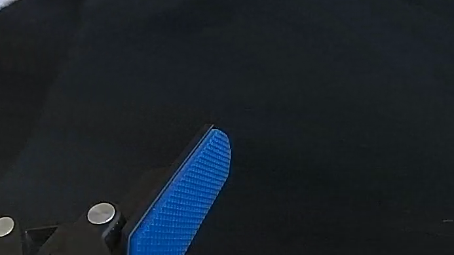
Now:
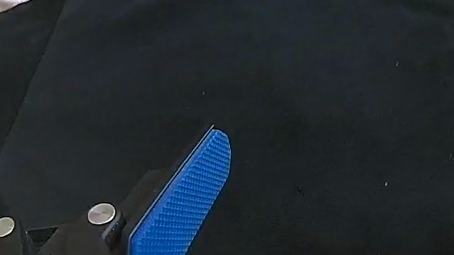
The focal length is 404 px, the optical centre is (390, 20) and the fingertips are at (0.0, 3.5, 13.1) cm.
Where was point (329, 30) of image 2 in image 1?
[391, 44]
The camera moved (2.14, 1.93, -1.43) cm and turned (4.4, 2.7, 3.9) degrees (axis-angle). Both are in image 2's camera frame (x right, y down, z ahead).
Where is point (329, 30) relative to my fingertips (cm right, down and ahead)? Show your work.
In image 1: (391, 44)
Lens distortion: small
With the camera's turn undone = (391, 44) rotated by (-4.4, -2.7, -3.9) degrees = (375, 76)
Parallax in x = 375 − 329 = 46 px
Pixels from centre = 375 − 390 = -15 px
Depth = (focal length × move right − pixels from centre × move ahead) / parallax = (404 × 2.14 − (-15) × (-1.43)) / 46 = (864.56 − 21.45) / 46 = 843.11 / 46 = 18.3 cm
Right of the camera = (x − centre x) × depth / focal length = (329 − 390) × 18.3 / 404 = -2.8 cm
Down from the camera = (y − centre y) × depth / focal length = (30 − 20) × 18.3 / 404 = 0.5 cm
From the fingertips = (right, down, depth) − fingertips = (-2.8, 0.5, 18.3) − (0.0, 3.5, 13.1) = (-2.8, -3.0, 5.2) cm
Between the fingers? no
